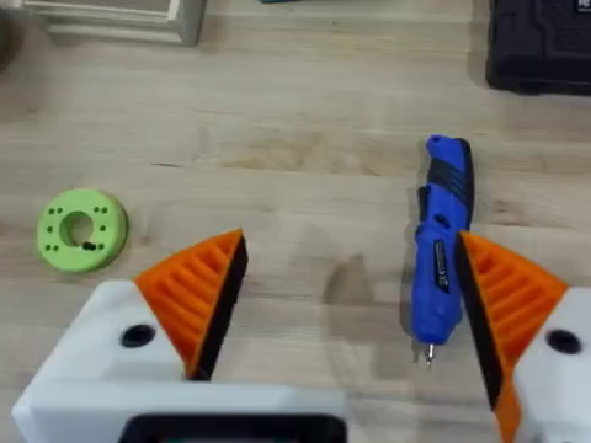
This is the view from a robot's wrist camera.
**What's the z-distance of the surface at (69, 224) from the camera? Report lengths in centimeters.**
Approx. 50.6 cm.

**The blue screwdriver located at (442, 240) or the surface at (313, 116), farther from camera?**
The surface at (313, 116).

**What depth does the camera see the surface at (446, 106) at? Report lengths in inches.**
Approx. 18.6 in.

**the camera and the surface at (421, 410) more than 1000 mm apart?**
Nope.

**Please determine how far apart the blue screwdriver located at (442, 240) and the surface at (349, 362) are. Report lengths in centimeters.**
Approx. 15.3 cm.

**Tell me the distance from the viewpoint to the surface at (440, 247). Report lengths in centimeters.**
Approx. 40.9 cm.

